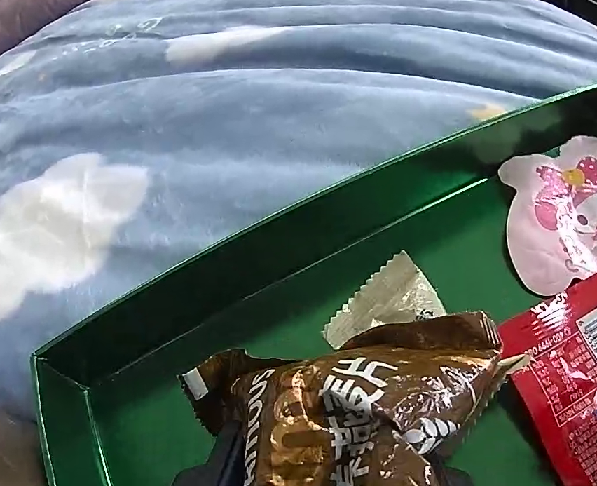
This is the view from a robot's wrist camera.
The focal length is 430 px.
So how far away from us is the spot at pixel (264, 38) in this picture? In mm, please. Answer in JSON.

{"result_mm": 316}

Where in the image do you see the green tray, and how far from the camera (in mm)? Answer in JSON.

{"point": [248, 235], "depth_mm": 146}

Give me the range from the camera to the crinkled brown-and-gold cereal snack packet at pixel (353, 432). In mm, please. Answer in JSON.

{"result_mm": 81}

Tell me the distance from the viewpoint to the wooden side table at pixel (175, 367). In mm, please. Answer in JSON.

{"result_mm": null}

Could you tell me how far apart the spot at pixel (277, 129) and the spot at pixel (236, 271) really are? In mm, please. Answer in JSON.

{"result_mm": 100}

